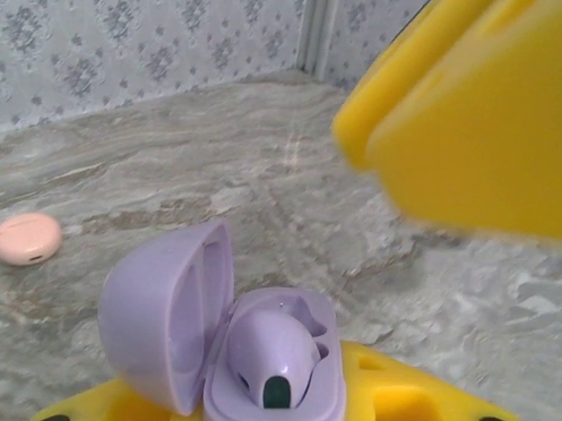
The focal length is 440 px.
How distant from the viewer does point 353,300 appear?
0.358 meters

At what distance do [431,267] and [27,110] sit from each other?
47.8 centimetres

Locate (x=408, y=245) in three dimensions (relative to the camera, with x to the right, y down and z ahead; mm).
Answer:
(120, 33, 427)

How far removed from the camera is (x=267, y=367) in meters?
0.058

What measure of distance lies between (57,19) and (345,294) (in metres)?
0.433

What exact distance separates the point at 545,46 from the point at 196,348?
0.056 meters

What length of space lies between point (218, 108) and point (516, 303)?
423 mm

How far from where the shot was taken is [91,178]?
43.4 cm

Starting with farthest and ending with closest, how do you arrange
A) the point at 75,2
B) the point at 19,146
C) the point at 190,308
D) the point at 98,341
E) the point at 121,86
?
the point at 121,86
the point at 75,2
the point at 19,146
the point at 98,341
the point at 190,308

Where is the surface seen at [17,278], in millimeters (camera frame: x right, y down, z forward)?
(-197, 51, 320)

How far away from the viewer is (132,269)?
59 millimetres

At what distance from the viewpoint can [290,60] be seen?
0.813m

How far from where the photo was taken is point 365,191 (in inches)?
19.33

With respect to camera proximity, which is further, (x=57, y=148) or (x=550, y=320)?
(x=57, y=148)

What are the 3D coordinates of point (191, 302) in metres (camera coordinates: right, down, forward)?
(-0.013, 0.013, 0.064)

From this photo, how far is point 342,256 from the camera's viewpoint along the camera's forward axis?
39.9 centimetres

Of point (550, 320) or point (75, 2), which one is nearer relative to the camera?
point (550, 320)

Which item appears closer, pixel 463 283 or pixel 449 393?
pixel 449 393

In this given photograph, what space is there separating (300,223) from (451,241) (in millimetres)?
150

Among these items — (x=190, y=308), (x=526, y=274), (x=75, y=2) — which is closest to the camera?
(x=190, y=308)

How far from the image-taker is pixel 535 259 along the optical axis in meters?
0.439

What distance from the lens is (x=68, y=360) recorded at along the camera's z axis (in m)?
0.277

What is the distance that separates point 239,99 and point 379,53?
265 millimetres
